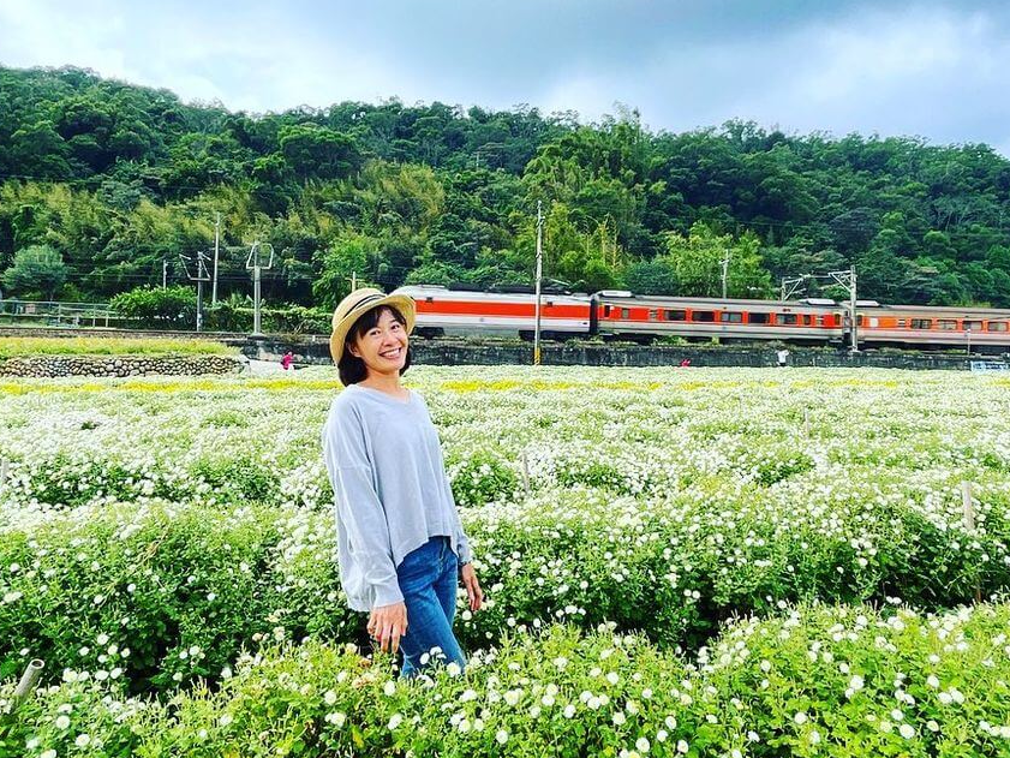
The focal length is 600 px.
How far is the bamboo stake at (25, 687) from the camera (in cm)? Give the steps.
Opposite edges: (40, 659), (11, 710)
Real span ≈ 20.4 cm
Span in pixels = sqrt((40 - 11)^2 + (710 - 659)^2) = 59 px
Depth = focal length * real span / span in pixels = 600 * 20.4 / 59 = 207.5 cm
